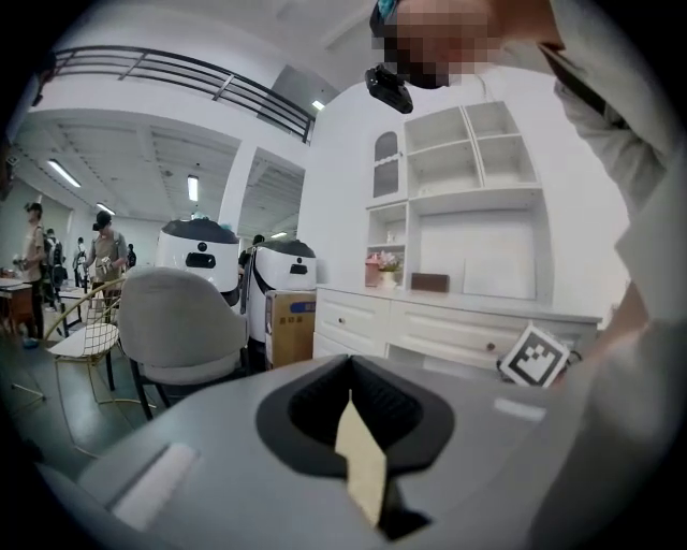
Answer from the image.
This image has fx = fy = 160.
Prompt: Estimate the camera's range to the surface at column 293, row 205.
(A) 9.2 metres
(B) 14.5 metres
(C) 3.7 metres
(D) 5.8 metres
Response: C

Prompt: The surface at column 262, row 158 — depth?
(A) 0.8 metres
(B) 1.7 metres
Response: B

Prompt: So how far away from us is the surface at column 234, row 235 in this picture?
(A) 3.7 metres
(B) 2.3 metres
(C) 0.9 metres
(D) 1.5 metres
Response: C

